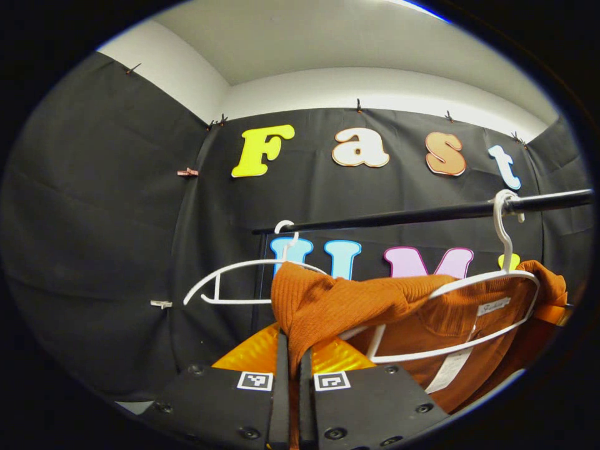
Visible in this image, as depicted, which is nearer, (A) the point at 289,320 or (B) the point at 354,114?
(A) the point at 289,320

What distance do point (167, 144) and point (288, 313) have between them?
1.137 meters

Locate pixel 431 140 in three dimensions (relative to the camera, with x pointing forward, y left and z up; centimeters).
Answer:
(68.2, -59.4, 43.3)

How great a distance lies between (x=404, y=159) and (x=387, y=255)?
456 mm

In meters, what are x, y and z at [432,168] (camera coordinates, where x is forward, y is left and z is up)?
(0.663, -0.548, 0.267)

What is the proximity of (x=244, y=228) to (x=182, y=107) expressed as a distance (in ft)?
3.270

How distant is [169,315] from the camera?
29.46 inches

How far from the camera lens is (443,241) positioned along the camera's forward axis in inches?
22.94

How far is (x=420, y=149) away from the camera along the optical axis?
0.694 meters

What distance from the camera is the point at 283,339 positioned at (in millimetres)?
97

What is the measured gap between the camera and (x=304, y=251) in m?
0.695

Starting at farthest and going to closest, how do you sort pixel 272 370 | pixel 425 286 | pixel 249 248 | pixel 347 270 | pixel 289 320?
pixel 249 248
pixel 347 270
pixel 425 286
pixel 289 320
pixel 272 370

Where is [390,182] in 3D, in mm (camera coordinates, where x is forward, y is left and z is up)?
(694, -345, 184)

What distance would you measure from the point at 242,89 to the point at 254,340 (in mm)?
1939

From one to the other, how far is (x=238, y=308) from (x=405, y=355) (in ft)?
2.419

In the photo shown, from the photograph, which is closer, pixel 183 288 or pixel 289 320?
pixel 289 320

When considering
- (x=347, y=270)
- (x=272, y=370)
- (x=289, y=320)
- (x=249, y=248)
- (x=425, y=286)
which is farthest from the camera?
(x=249, y=248)

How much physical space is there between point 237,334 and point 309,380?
835 millimetres

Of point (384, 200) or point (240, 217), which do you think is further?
point (240, 217)

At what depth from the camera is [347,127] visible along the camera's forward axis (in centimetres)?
80.7

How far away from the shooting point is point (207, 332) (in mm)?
731

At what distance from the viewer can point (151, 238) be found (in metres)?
0.735

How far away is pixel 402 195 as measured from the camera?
671 mm
